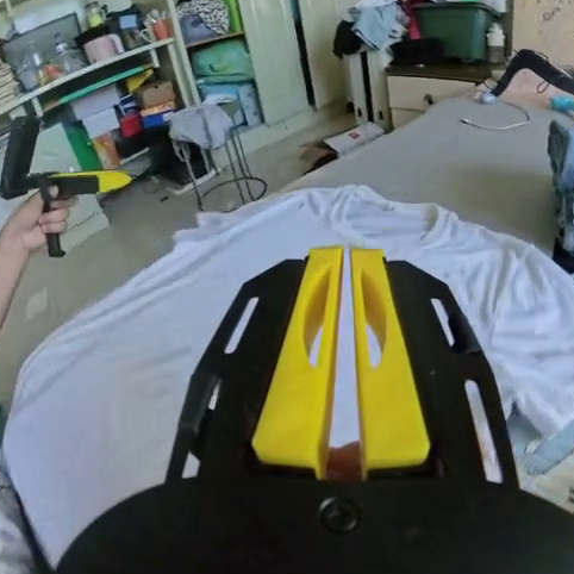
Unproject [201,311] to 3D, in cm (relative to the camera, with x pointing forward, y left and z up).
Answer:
(51.3, 13.1, -3.8)

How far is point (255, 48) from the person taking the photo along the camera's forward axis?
2294 mm

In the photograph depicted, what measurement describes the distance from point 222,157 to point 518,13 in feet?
7.793

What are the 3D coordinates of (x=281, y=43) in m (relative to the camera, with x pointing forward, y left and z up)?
(2.373, 0.120, 2.021)

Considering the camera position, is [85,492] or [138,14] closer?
[85,492]

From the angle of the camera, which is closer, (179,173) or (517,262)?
(517,262)

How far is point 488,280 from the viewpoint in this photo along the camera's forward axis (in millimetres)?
419

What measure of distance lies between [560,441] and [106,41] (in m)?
2.806

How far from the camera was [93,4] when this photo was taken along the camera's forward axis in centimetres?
179.9

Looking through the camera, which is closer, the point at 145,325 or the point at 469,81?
the point at 145,325

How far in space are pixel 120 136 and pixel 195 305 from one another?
8.578ft

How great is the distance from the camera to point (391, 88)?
1.823 metres

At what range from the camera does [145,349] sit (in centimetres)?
48.3

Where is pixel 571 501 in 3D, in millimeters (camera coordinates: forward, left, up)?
(205, -254, -215)

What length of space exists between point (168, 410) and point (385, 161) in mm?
740

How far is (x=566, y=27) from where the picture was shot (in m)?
1.107

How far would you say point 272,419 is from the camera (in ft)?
0.225

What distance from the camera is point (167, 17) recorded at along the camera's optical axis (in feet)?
6.053

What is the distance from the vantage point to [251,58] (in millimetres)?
2338

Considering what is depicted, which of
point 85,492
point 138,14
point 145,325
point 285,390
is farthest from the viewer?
point 138,14

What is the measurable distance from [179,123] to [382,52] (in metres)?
1.357

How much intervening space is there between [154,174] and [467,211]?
2.872m

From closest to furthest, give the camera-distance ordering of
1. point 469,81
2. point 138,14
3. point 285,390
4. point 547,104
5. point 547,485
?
point 285,390 → point 547,485 → point 547,104 → point 469,81 → point 138,14
